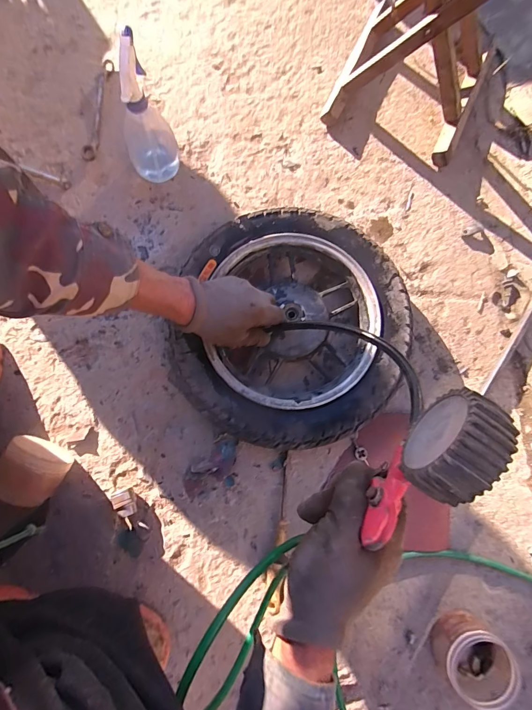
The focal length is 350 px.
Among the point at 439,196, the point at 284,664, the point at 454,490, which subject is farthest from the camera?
the point at 439,196

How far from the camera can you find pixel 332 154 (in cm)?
63.9

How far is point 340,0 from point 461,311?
685 millimetres

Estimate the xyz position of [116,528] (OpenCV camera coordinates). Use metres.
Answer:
(-0.218, 0.254, 0.506)

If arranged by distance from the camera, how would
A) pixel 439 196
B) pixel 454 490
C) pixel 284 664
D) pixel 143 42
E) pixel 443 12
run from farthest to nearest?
pixel 143 42
pixel 439 196
pixel 443 12
pixel 284 664
pixel 454 490

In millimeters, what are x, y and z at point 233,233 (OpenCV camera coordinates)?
(-50, -191, 545)

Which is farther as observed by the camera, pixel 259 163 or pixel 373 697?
pixel 259 163

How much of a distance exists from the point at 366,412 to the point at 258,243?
0.303 meters

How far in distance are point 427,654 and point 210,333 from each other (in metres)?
0.536

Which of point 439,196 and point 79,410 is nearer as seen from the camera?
point 79,410

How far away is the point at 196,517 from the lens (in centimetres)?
51.4

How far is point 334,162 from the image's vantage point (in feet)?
2.083

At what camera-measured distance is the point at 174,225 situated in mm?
612

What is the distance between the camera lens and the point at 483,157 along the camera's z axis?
62.9 cm

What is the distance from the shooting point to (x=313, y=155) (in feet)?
2.095

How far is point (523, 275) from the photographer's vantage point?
58.2 cm

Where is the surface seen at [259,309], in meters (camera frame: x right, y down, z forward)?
(-0.008, -0.057, 0.436)

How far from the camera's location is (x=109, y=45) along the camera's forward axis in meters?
0.680

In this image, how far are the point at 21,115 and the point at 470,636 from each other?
1.113m

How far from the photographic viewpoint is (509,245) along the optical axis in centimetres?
59.7

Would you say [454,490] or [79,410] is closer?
[454,490]

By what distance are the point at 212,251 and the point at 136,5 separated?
59.4 centimetres

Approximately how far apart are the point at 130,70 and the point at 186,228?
219 mm
